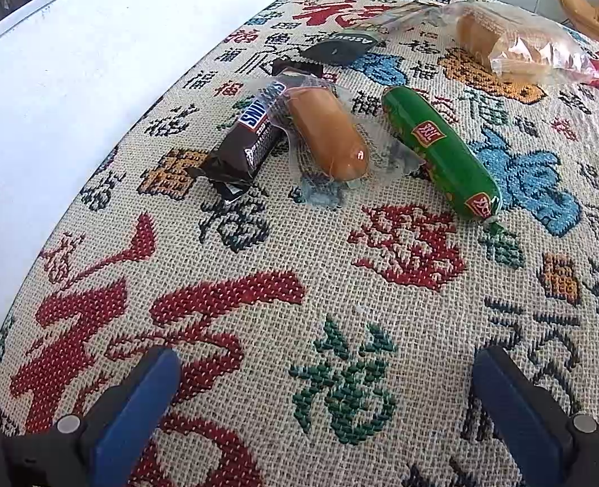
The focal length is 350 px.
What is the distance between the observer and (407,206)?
14.4cm

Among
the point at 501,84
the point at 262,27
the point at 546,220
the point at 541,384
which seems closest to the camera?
the point at 541,384

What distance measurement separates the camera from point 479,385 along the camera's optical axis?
94 mm

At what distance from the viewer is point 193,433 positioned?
0.317 feet

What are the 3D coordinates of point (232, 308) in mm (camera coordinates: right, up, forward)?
(-24, -23, 122)

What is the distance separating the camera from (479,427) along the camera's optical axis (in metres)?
0.091

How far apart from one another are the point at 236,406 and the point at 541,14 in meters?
2.938

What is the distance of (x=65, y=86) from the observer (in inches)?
5.17

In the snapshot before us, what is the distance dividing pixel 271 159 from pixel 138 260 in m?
0.079

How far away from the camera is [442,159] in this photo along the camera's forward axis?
13.6 centimetres

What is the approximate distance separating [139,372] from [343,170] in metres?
0.112

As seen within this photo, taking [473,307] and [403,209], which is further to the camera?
[403,209]

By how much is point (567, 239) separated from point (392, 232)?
8.9 centimetres

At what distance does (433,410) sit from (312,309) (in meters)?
0.054

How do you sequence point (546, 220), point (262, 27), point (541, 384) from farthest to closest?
1. point (262, 27)
2. point (546, 220)
3. point (541, 384)

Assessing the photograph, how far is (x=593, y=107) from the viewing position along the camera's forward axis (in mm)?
200

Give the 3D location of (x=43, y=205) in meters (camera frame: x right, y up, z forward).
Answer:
(-0.130, 0.020, 0.140)

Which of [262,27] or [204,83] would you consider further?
[262,27]

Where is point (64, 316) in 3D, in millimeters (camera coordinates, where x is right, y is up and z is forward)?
(-102, -31, 122)

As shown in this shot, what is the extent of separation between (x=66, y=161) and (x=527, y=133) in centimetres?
26.7

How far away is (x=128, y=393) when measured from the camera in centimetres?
7.8

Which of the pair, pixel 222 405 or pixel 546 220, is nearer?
pixel 222 405

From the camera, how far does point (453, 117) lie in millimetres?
183
